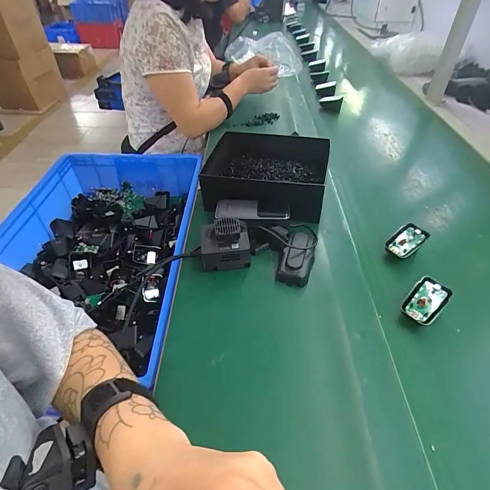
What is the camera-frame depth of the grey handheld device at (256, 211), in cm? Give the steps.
Opposite edges: (215, 209), (289, 209)
True size parallel to the image plane ~ 13.1 cm
Size in pixels = 289 - 215 = 74 px
Focal length ~ 320 px
Depth = focal length * true size / size in pixels = 320 * 13.1 / 74 = 56.6 cm
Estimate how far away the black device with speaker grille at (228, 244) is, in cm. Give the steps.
Opposite edges: (225, 217), (225, 270)
True size parallel to the image plane ~ 8.7 cm
Size in pixels = 270 - 217 = 53 px
Depth = focal length * true size / size in pixels = 320 * 8.7 / 53 = 52.5 cm
